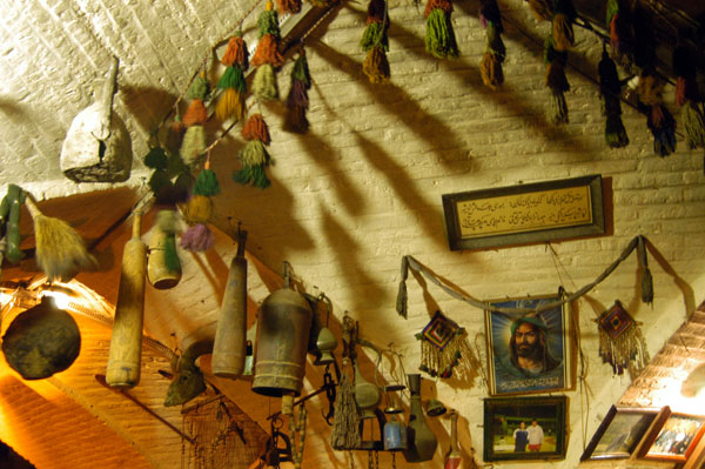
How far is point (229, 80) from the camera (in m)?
3.383
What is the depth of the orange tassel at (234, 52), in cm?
349.4
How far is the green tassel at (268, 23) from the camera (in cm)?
346.1
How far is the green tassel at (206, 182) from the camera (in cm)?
342.0
